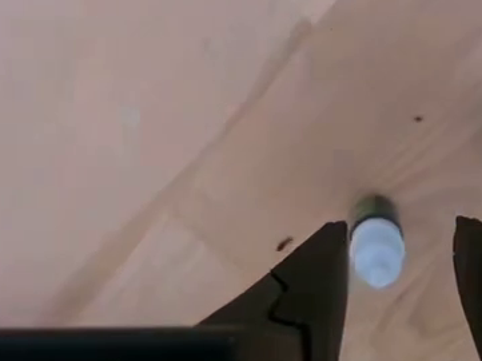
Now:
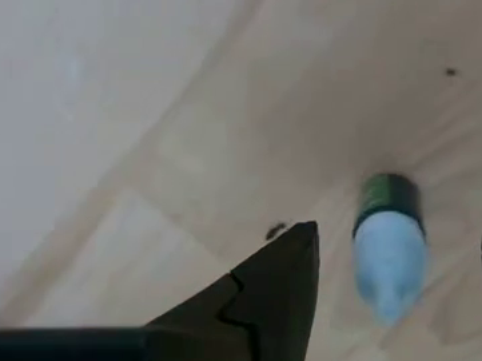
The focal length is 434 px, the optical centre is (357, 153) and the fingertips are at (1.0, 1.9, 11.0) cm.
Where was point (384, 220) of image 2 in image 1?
[373, 228]
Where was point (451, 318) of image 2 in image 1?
[425, 315]
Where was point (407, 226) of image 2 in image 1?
[391, 233]
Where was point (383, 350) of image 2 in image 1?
[372, 347]
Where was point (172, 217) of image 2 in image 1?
[200, 236]
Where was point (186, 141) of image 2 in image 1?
[215, 175]
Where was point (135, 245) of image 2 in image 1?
[167, 261]
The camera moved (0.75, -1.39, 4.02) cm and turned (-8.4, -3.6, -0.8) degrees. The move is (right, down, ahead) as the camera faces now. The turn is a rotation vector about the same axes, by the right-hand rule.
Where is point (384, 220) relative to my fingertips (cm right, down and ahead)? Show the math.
Match in image 1: (373, 228)
Lens distortion: small
Corrected for the turn = (373, 228) rotated by (8.4, 3.6, 0.8) degrees = (399, 164)
Parallax in y = 164 - 220 = -56 px
Pixels from centre = 164 - 153 = 11 px
Depth = (focal length · move down - pixels from centre · move ahead) / parallax = (434 · (-1.39) - 11 · 4.02) / (-56) = (-603.26 - 44.22) / (-56) = -647.48 / (-56) = 11.6 cm
Right of the camera = (x - centre x) · depth / focal length = (384 - 357) · 11.6 / 434 = 0.7 cm
Down from the camera = (y - centre y) · depth / focal length = (220 - 153) · 11.6 / 434 = 1.8 cm
Offset = (right, down, depth) - fingertips = (0.7, 1.8, 11.6) - (1.0, 1.9, 11.0) = (-0.3, -0.1, 0.6) cm
Between the fingers? maybe
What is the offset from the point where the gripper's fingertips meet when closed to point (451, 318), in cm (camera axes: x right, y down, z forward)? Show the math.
Match in image 1: (425, 315)
Lens distortion: small
Corrected for the turn = (425, 315) rotated by (8.4, 3.6, 0.8) degrees = (448, 248)
Parallax in y = 248 - 318 = -70 px
Pixels from centre = 248 - 153 = 95 px
Depth = (focal length · move down - pixels from centre · move ahead) / parallax = (434 · (-1.39) - 95 · 4.02) / (-70) = (-603.26 - 381.9) / (-70) = -985.16 / (-70) = 14.1 cm
Right of the camera = (x - centre x) · depth / focal length = (451 - 357) · 14.1 / 434 = 3.1 cm
Down from the camera = (y - centre y) · depth / focal length = (318 - 153) · 14.1 / 434 = 5.4 cm
Offset = (right, down, depth) - fingertips = (3.1, 5.4, 14.1) - (1.0, 1.9, 11.0) = (2.1, 3.5, 3.1) cm
Between the fingers? no
